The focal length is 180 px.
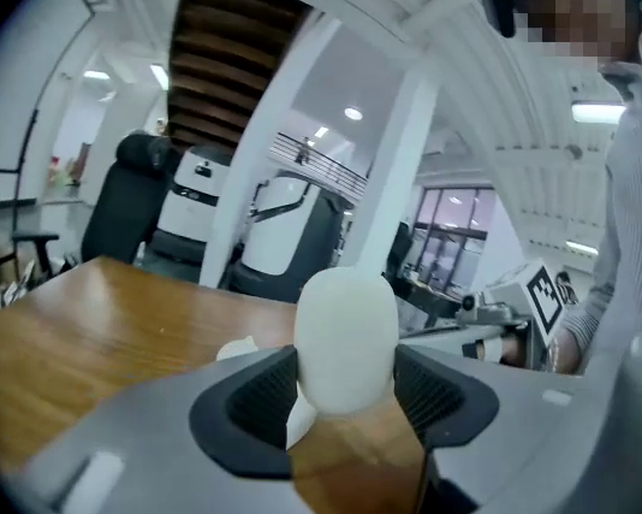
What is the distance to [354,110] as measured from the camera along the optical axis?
162.03 inches

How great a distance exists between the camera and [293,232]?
1.369 m

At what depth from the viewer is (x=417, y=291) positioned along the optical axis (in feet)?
4.153

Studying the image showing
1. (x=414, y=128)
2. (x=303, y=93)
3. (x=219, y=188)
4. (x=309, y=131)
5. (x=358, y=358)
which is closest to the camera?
(x=358, y=358)

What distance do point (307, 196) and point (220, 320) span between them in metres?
1.167

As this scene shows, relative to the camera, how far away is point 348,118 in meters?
4.475

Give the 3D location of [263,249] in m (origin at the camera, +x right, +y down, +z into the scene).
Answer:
(-0.432, -0.055, 1.359)

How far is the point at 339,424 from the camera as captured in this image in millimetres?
199

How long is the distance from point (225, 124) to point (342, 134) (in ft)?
13.948

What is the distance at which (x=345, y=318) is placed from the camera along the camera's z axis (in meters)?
0.087

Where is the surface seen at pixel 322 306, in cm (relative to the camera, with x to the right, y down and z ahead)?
(0.1, 2.5, 9.1)

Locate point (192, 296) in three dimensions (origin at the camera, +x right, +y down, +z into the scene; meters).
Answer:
(-0.312, 0.094, 0.396)

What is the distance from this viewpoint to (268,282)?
1361mm

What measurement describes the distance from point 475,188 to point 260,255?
6747mm

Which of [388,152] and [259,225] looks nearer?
[388,152]

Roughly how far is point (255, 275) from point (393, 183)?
1173 mm

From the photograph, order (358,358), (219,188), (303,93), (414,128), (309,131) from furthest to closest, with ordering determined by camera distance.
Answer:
(309,131) → (303,93) → (219,188) → (414,128) → (358,358)

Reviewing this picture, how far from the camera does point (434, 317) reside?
1.144 meters

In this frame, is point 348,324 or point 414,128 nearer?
point 348,324

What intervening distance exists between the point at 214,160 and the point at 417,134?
1674 mm

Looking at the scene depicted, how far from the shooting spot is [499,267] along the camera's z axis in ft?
10.011

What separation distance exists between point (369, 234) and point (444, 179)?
6252 mm
